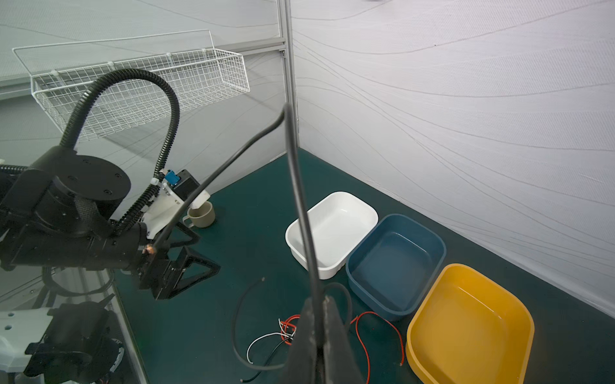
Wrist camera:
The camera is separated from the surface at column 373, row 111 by 66 centimeters.
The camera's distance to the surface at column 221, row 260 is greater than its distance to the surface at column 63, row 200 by 38 centimeters.
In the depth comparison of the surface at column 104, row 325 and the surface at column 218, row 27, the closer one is the surface at column 104, row 325.
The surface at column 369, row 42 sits 57 centimeters from the camera.
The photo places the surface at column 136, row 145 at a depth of 60 centimeters.
